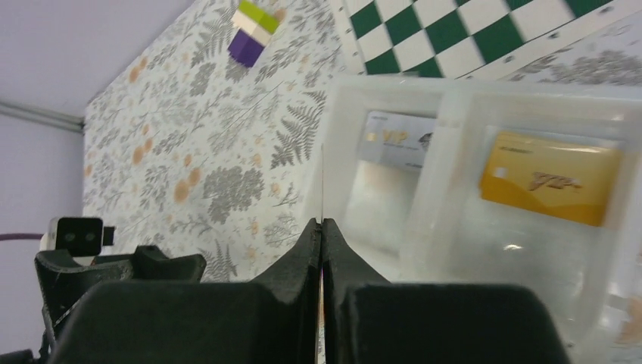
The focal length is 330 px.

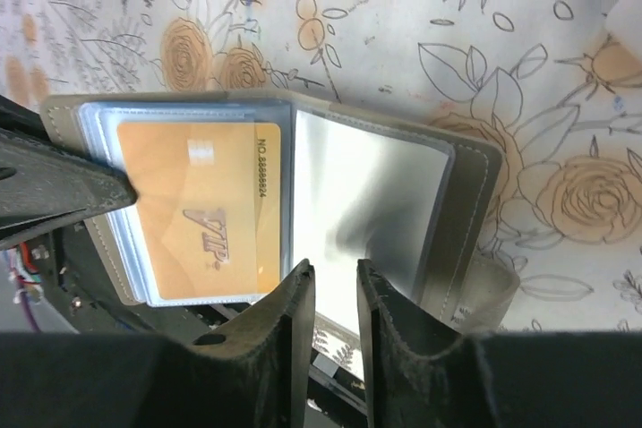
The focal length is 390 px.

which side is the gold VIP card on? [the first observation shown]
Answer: Right
